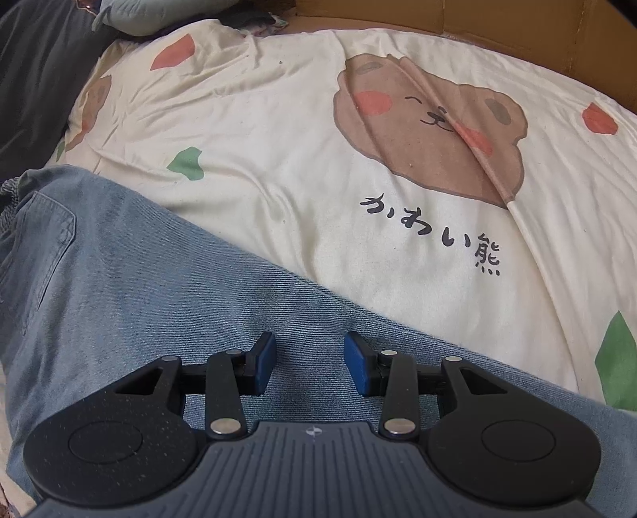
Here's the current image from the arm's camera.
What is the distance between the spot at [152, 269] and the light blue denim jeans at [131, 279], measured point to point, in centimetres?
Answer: 2.2 centimetres
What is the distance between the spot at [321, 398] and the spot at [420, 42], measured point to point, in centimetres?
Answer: 40.8 centimetres
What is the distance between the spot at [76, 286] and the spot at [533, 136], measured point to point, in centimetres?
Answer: 43.7 centimetres
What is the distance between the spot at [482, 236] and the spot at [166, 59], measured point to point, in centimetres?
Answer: 45.0 centimetres
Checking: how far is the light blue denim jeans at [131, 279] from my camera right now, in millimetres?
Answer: 191 millimetres
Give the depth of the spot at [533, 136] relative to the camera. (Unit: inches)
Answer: 7.6 inches
